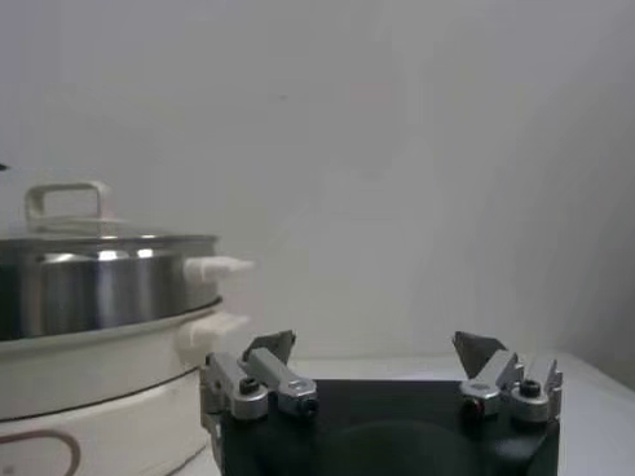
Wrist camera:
<question>How far is the spot at pixel column 424, row 105 from me, looking through this camera? I need it in centimetres. Just the number.</question>
<answer>73.5</answer>
<question>How far is the spot at pixel column 73, row 316 from me, looking through this camera? I need it in centimetres. Just the number.</question>
<answer>34.3</answer>
<question>How far is the spot at pixel column 376, row 211 from me, looking through this camera? I need it in centimetres. Just the number.</question>
<answer>74.8</answer>
